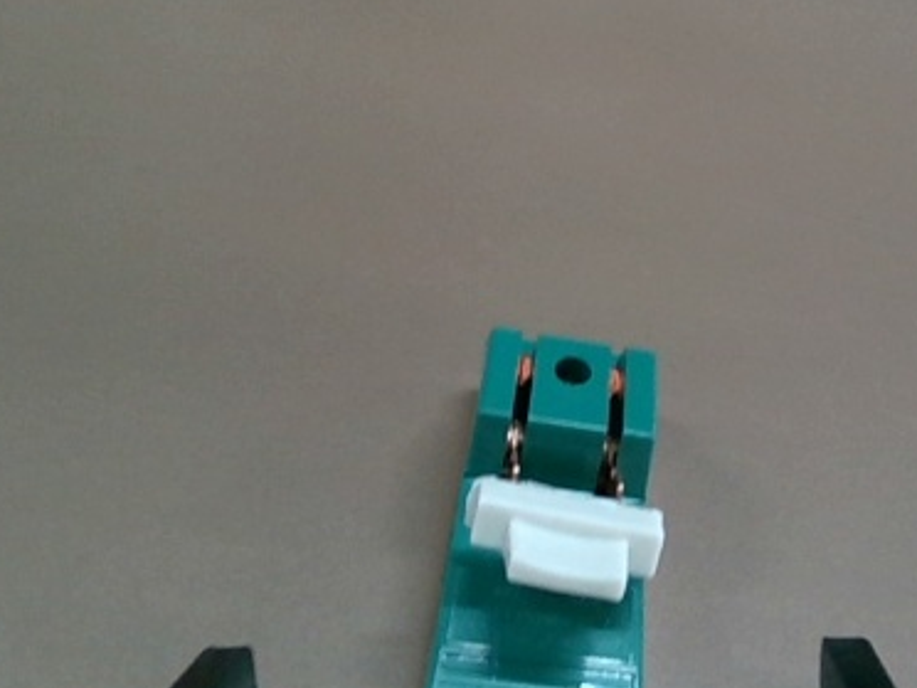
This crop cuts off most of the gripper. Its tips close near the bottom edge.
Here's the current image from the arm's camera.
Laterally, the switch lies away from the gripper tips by 0.3cm to the left.
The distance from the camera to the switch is 18.9cm.
